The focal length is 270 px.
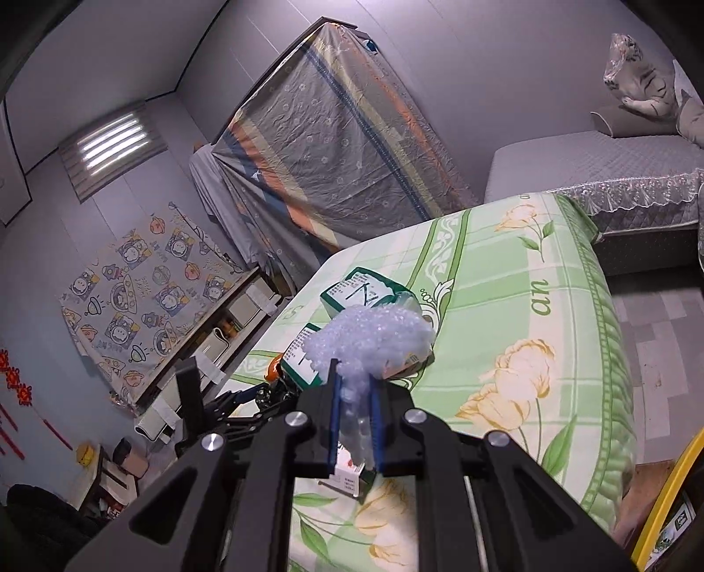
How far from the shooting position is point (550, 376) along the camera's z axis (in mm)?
193

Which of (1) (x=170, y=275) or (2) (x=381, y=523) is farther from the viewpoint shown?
(1) (x=170, y=275)

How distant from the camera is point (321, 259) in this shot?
2060 mm

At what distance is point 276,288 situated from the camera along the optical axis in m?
2.680

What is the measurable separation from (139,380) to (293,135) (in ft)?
7.470

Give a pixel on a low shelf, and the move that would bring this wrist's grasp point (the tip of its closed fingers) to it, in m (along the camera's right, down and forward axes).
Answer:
(220, 326), offset (-1.223, 0.214, 2.173)

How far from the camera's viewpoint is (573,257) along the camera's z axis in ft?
0.926

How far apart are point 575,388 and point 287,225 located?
6.817 feet

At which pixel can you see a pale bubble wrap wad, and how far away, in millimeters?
(370, 341), 121 millimeters

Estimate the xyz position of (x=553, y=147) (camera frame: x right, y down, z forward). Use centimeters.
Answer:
(104.7, -79.0, 93.8)

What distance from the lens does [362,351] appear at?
0.118 m

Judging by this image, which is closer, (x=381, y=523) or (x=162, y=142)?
(x=381, y=523)

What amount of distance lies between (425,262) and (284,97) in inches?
58.51

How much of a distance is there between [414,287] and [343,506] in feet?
1.184

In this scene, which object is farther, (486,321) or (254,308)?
(254,308)

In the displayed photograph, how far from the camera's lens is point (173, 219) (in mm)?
2106

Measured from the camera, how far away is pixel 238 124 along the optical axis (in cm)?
153.7

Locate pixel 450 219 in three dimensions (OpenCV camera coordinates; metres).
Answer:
(0.230, -0.185, 0.582)

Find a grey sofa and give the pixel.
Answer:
(616, 176)

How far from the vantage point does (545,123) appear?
1.079 metres
